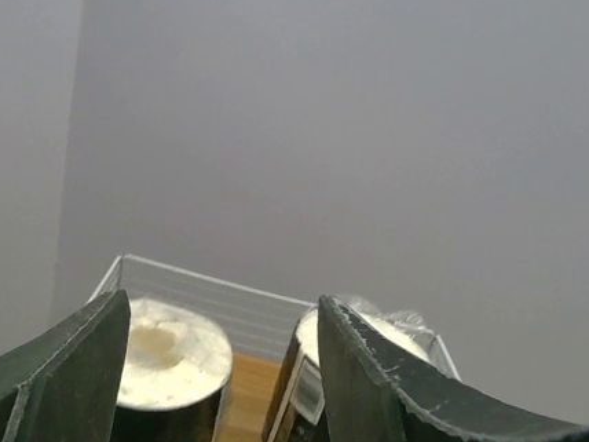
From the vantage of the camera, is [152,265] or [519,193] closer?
[152,265]

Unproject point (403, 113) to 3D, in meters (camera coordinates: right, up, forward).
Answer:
(0.105, 0.104, 0.527)

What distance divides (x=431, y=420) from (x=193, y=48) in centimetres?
49.0

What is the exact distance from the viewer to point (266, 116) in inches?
20.88

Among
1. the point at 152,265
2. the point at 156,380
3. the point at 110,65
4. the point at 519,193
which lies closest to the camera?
the point at 156,380

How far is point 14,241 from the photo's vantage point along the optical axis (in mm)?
534

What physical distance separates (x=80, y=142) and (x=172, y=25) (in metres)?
0.157

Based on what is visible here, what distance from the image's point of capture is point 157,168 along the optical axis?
1.815ft

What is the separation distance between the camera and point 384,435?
0.081m

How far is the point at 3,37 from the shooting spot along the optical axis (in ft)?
1.448

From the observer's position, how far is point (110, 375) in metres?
0.126

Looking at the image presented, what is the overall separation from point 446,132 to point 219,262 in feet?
0.889

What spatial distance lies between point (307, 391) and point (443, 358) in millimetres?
175

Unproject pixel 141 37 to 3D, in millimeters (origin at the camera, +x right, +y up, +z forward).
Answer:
(-148, 176, 503)

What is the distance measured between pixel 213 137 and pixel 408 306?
0.915ft

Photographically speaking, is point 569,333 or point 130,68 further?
point 569,333

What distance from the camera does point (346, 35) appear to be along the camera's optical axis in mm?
499

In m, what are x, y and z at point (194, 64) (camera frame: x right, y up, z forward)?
(-0.097, 0.152, 0.512)

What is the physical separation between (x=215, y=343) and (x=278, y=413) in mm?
86

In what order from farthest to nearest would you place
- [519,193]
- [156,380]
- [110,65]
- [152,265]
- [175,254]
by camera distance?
[175,254], [519,193], [110,65], [152,265], [156,380]

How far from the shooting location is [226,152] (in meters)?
0.545

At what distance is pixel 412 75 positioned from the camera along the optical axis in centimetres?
51.3

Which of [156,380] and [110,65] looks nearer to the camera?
[156,380]
